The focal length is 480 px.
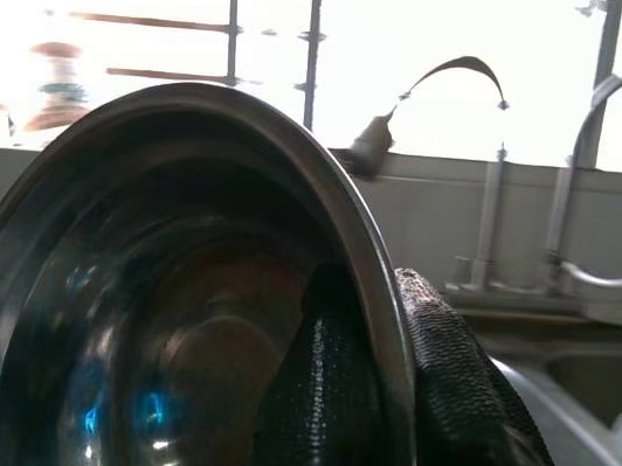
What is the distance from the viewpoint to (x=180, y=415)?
0.139 metres

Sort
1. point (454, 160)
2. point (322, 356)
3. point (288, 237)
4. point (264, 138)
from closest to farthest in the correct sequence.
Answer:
1. point (322, 356)
2. point (264, 138)
3. point (288, 237)
4. point (454, 160)

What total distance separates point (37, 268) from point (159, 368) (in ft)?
0.149

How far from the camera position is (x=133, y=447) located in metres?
0.139

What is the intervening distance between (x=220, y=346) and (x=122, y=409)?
3.7 cm

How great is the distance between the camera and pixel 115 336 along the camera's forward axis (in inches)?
5.80

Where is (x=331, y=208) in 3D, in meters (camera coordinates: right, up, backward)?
(0.003, 0.004, -0.072)

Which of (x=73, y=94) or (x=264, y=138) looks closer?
(x=264, y=138)

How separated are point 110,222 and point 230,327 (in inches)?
1.83

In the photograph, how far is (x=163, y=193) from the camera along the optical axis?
134 millimetres

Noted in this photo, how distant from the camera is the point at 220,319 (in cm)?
14.1

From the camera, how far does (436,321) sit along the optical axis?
0.225 feet

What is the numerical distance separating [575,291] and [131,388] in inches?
21.21

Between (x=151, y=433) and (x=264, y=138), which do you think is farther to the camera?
(x=151, y=433)

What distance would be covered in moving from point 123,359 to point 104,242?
3.7 centimetres

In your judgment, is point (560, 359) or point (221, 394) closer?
point (221, 394)

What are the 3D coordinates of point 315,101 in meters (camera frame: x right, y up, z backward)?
(0.006, 0.190, -0.685)

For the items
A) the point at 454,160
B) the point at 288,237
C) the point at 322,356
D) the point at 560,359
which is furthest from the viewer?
the point at 454,160

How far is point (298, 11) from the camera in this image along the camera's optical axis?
0.675m

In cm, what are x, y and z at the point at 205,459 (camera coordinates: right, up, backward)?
(-3.0, -6.4, -13.2)

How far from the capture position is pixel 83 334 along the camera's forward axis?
0.477 feet

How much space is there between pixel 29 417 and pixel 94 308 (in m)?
0.034

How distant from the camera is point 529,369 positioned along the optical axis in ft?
1.652
